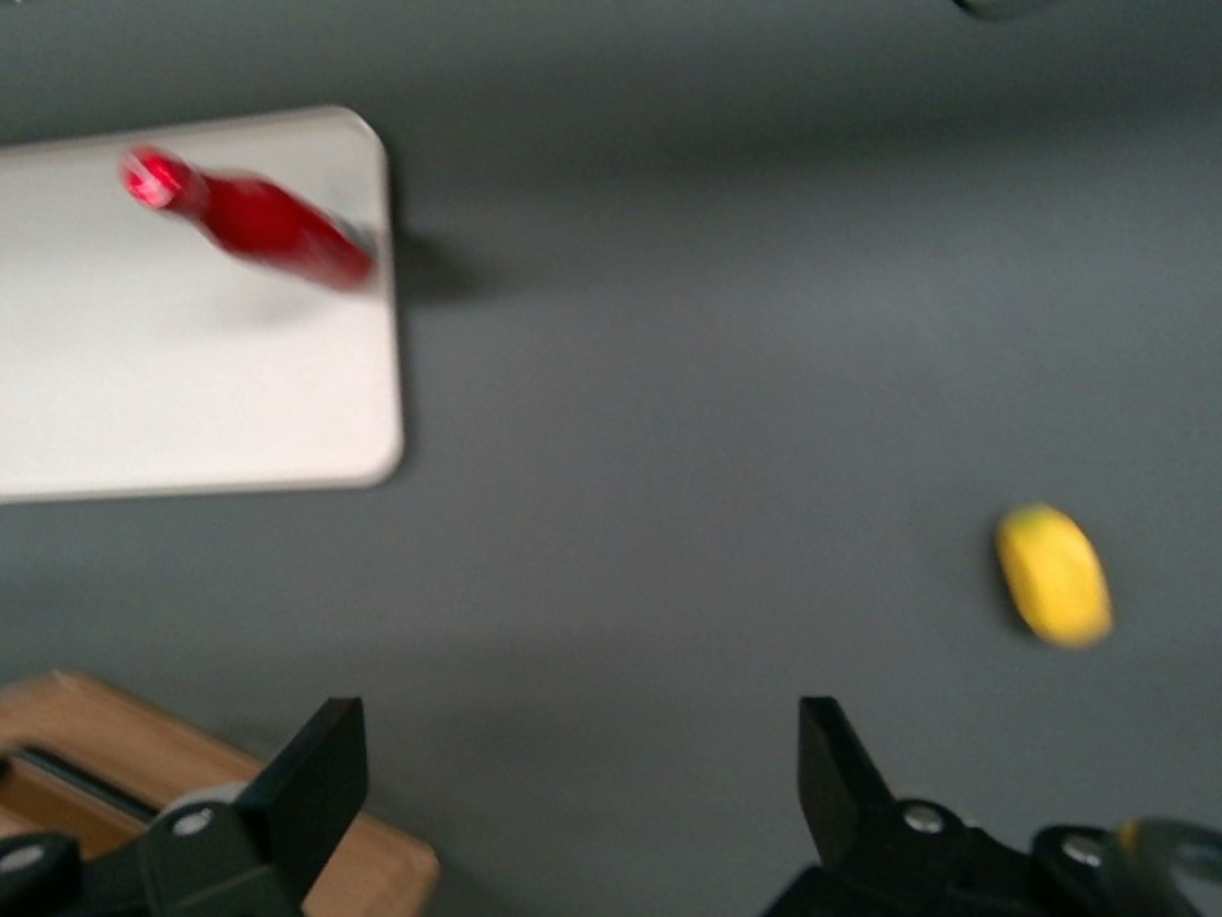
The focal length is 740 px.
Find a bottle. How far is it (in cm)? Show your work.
Pixel: (249, 214)
Edge pixels: (229, 250), (265, 178)
Apparent size = sqrt((265 - 229)^2 + (250 - 178)^2) = 80 px
True size ≈ 4.8 cm
Depth = focal length * true size / apparent size = 740 * 4.8 / 80 = 44.4 cm
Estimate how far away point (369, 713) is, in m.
0.54
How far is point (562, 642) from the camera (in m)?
0.52
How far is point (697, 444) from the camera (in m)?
0.50
